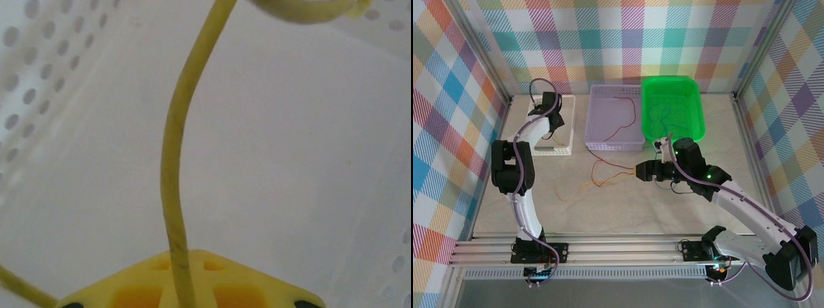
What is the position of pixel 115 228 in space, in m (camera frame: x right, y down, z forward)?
(-0.049, 0.041, 0.177)

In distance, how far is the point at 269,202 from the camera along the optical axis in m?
0.18

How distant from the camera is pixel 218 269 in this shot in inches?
3.15

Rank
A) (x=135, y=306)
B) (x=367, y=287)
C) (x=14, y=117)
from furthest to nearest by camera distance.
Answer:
(x=367, y=287) → (x=14, y=117) → (x=135, y=306)

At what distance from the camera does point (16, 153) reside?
0.546ft

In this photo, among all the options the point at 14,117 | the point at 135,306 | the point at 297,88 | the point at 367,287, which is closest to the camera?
the point at 135,306

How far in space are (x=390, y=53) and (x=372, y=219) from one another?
0.325ft

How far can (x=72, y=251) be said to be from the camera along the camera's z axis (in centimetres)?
17.4

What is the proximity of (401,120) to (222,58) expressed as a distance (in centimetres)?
11.0

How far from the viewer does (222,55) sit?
0.652 ft

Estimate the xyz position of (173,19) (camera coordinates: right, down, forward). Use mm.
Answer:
(-20, -85, 202)

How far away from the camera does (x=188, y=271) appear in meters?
0.07

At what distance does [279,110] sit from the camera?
0.635 ft

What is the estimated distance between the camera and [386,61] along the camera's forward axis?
0.660 ft

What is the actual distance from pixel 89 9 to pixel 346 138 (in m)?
0.16

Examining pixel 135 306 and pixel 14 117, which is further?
pixel 14 117

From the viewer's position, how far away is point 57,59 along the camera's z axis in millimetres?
159

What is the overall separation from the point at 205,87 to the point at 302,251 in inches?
4.18

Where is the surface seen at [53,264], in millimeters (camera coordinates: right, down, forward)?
(-82, 60, 172)

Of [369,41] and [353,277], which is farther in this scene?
[369,41]

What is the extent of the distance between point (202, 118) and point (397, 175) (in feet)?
0.38

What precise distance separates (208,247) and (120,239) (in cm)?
4.8
